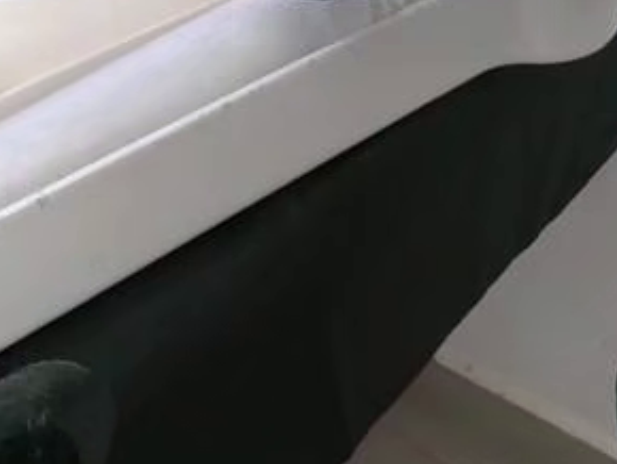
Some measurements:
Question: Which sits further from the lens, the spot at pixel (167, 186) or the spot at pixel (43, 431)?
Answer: the spot at pixel (167, 186)

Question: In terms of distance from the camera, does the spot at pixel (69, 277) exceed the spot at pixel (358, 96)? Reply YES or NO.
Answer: NO

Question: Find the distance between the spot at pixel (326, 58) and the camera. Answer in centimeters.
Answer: 22.0 cm

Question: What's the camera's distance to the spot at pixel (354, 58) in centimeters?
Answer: 22.4 cm

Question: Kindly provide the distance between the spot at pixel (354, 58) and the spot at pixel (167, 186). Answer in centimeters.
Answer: 6.0 cm

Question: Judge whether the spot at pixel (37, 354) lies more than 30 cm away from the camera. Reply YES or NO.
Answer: NO

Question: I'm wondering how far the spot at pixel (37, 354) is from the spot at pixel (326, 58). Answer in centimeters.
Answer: 10.1 cm

